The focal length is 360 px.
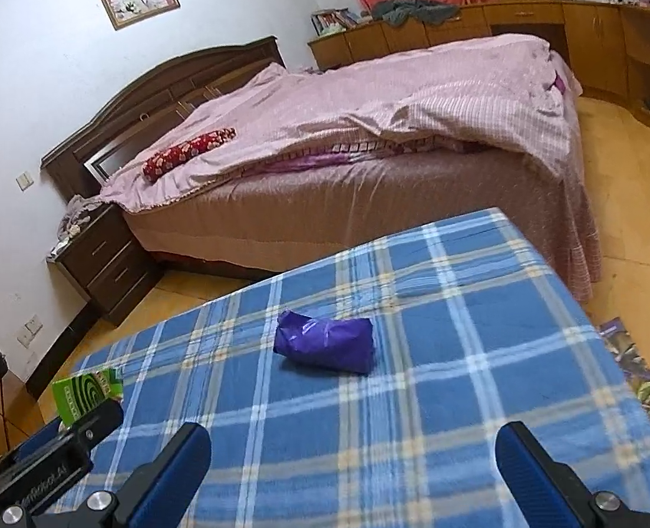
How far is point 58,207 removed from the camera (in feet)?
5.38

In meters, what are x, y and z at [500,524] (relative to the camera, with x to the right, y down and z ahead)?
(0.082, 0.120, 0.122)

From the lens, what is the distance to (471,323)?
22.8 cm

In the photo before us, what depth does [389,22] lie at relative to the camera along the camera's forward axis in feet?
8.41

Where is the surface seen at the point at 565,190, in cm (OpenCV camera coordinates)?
(43.7, -15.6, 55.6)

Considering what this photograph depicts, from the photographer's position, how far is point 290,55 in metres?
2.96

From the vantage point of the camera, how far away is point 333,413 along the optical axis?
21.4 centimetres

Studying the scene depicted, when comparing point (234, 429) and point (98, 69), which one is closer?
point (234, 429)

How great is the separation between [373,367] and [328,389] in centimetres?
3.3

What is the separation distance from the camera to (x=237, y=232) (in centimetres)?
120.0

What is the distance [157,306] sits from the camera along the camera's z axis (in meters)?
1.65

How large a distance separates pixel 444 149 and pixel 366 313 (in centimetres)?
54.5

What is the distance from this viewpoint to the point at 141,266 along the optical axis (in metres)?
1.76

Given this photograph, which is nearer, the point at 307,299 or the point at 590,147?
the point at 307,299

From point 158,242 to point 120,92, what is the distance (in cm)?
112.9

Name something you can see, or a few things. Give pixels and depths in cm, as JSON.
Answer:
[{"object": "box", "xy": [85, 389], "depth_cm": 19.9}]

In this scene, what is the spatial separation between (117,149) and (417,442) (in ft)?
7.40

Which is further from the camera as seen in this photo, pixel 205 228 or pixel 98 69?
pixel 98 69
